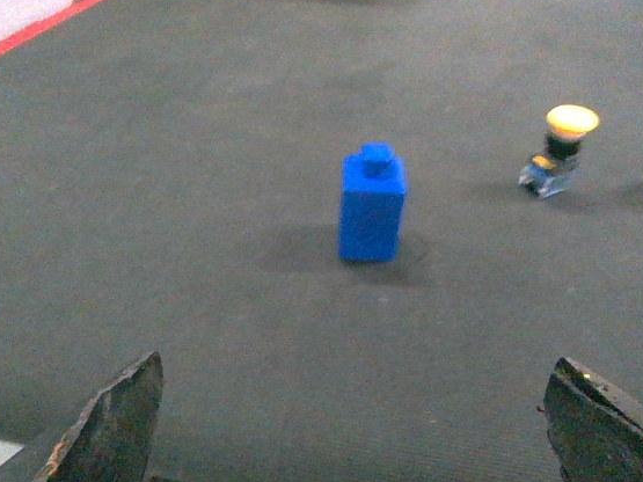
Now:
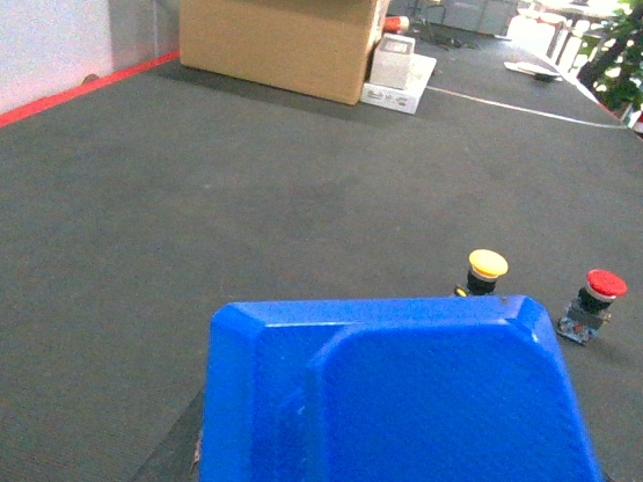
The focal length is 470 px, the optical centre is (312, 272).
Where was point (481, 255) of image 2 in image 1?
[563, 112]
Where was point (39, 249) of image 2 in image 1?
[64, 173]
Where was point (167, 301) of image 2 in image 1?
[211, 209]
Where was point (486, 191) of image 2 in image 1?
[538, 60]
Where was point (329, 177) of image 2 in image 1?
[361, 66]
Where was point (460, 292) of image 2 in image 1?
[539, 160]
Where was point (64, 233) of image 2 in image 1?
[86, 154]
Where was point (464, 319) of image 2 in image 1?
moved
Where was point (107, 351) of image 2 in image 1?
[157, 266]
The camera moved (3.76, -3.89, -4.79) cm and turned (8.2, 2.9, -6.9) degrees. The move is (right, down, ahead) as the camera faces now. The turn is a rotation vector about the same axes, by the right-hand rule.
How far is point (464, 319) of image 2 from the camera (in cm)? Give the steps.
Same point in image 1: it moved, so can't triangulate
Depth by eye ~ 6.4 cm
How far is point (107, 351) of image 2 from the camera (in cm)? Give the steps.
Same point in image 1: (157, 266)
Lens distortion: small
Without the rotation = (157, 266) rotated by (-8.2, -2.9, 6.9) degrees = (127, 313)
Disparity in y = 313 - 351 = -38 px
Pixels from centre = 313 - 272 = 41 px
Depth = (focal length * move down - pixels from centre * move ahead) / disparity = (470 * (-3.89) - 41 * (-4.79)) / (-38) = (-1828.3 - (-196.39)) / (-38) = -1631.91 / (-38) = 42.9 cm
